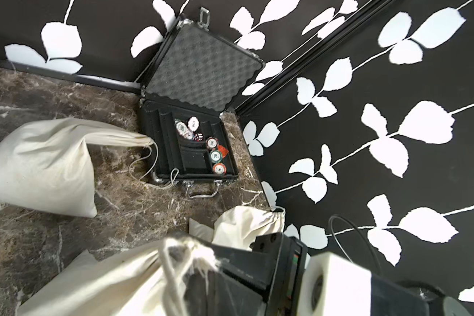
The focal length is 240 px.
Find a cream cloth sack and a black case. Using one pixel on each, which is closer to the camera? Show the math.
Cream cloth sack: at (35, 172), depth ≈ 33.4 cm
Black case: at (200, 69), depth ≈ 62.9 cm
Depths: 33.4 < 62.9
Answer: cream cloth sack
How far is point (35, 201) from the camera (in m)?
0.352
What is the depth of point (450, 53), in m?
0.583
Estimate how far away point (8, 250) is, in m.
0.355
